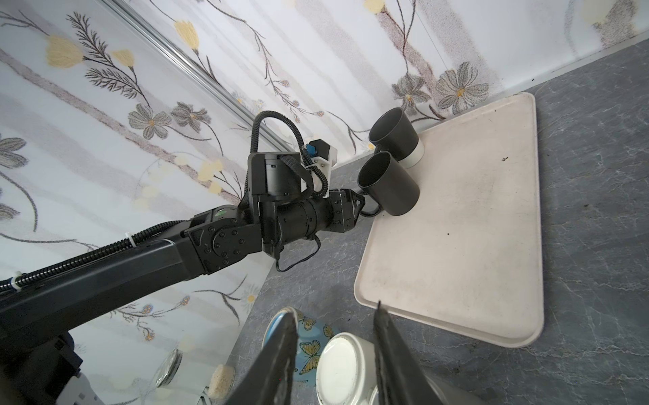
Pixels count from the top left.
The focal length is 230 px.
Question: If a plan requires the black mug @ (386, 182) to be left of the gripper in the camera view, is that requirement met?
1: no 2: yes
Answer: 1

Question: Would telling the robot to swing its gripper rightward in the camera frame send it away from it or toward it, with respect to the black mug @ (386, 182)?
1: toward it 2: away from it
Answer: 1

